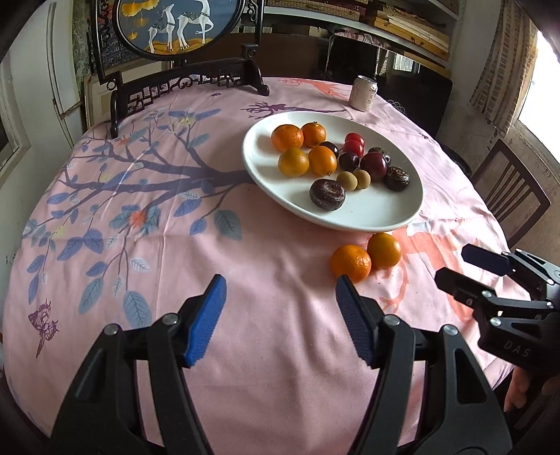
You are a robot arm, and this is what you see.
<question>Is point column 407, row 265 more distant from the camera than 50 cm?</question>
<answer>no</answer>
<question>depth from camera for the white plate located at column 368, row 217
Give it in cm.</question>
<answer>24.0 cm</answer>
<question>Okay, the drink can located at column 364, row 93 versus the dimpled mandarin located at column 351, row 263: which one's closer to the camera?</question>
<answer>the dimpled mandarin</answer>
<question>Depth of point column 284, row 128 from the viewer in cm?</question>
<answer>28.0 cm</answer>
